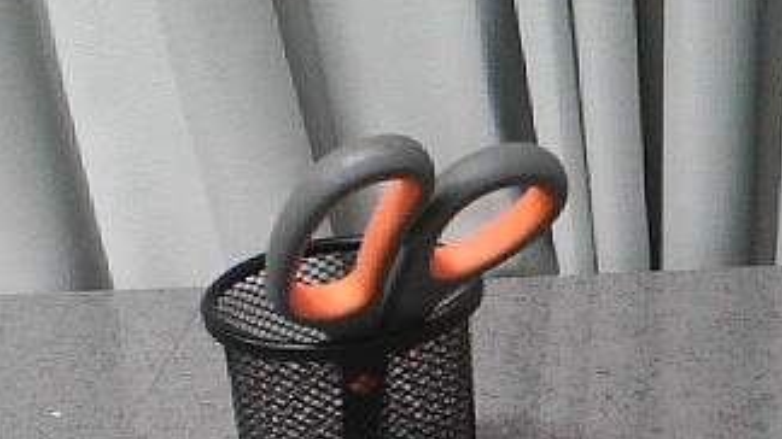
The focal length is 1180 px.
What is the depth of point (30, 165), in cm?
64.5
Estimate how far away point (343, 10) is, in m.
0.605
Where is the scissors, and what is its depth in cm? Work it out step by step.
Pixel: (401, 271)
Endpoints: (278, 307), (503, 144)
Size in pixels = sqrt((503 - 278)**2 + (307 - 144)**2) = 278 px
True size ~ 7.2 cm
Distance = focal length * true size / size in pixels = 1180 * 7.2 / 278 = 30.6 cm
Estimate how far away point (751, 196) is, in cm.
61.6
